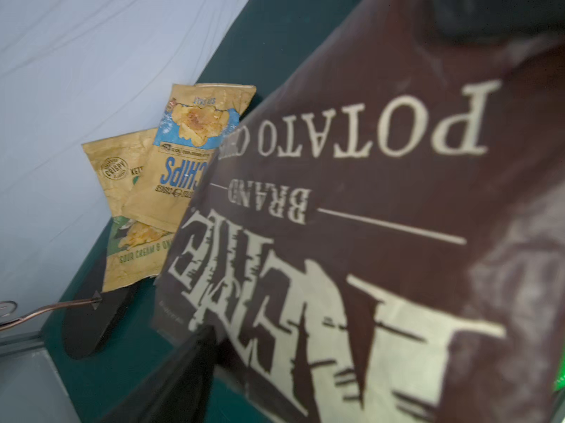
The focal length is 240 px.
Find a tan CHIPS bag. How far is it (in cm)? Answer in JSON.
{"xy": [204, 109], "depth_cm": 43.6}
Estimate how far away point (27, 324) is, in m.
0.46
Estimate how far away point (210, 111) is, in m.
0.43
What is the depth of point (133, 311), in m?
0.44
